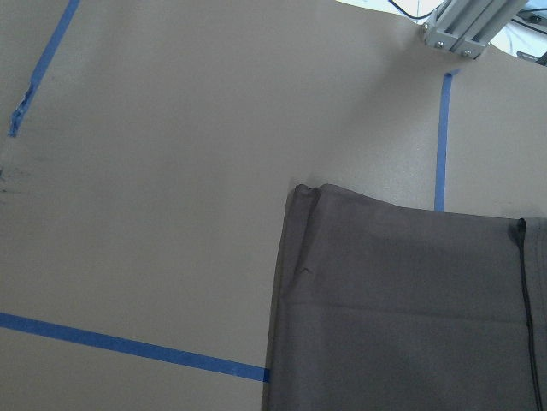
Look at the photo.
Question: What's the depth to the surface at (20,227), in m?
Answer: About 0.320 m.

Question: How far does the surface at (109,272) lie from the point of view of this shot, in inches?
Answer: Somewhere near 12.6 in.

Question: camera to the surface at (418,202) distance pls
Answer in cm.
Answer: 39.1 cm or so.

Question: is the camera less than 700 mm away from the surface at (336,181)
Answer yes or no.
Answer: yes

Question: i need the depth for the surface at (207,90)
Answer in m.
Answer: 0.390 m from the camera.

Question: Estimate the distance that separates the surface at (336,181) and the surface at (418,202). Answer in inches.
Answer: About 3.3 in.

